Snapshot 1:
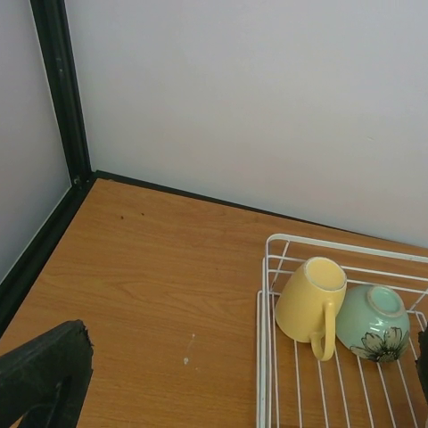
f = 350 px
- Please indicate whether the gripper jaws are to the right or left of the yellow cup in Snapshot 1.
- left
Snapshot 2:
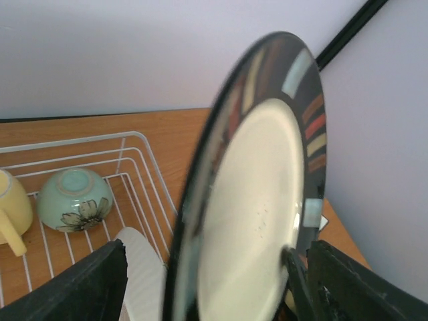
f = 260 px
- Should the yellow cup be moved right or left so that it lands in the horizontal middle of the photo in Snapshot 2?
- right
